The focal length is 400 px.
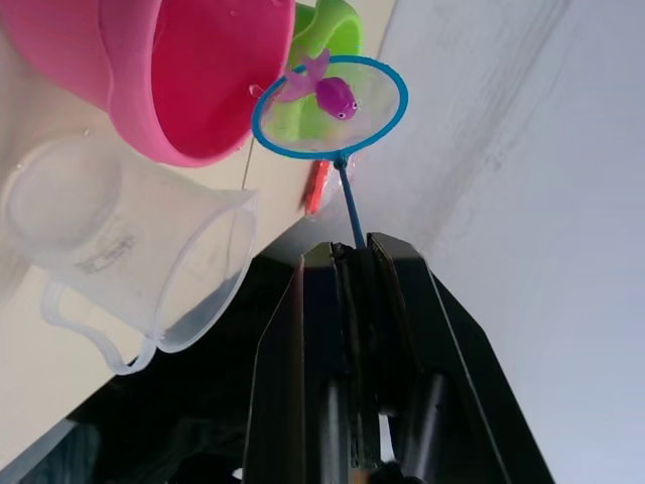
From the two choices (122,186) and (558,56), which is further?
(558,56)

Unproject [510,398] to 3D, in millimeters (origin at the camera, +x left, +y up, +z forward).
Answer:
(-30, -26, 62)

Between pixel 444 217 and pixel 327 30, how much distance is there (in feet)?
2.082

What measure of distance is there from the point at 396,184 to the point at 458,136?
0.512 ft

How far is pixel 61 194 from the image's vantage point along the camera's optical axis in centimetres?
22.7

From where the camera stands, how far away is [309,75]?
0.206 metres

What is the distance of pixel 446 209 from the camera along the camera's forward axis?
83.3 centimetres

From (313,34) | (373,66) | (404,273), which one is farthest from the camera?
(313,34)

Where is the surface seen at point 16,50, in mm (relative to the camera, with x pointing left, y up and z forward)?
(131, 80, 167)

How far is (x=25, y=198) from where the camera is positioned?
0.213m

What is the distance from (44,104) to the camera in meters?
0.197

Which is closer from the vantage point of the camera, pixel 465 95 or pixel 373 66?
pixel 373 66

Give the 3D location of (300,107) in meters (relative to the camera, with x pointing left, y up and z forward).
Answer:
(0.011, 0.067, 0.203)

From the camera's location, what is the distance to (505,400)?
0.062m

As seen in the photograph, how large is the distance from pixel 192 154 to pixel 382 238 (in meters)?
0.142

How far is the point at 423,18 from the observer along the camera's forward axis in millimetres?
694

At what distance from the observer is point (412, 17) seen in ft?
2.295

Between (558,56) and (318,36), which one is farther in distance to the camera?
(558,56)

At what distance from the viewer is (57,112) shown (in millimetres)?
206

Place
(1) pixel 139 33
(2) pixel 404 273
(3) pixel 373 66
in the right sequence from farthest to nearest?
(3) pixel 373 66
(1) pixel 139 33
(2) pixel 404 273

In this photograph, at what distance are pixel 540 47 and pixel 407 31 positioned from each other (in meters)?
0.227

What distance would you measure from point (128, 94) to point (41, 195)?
11.4 cm

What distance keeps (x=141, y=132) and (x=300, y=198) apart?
20.60 inches
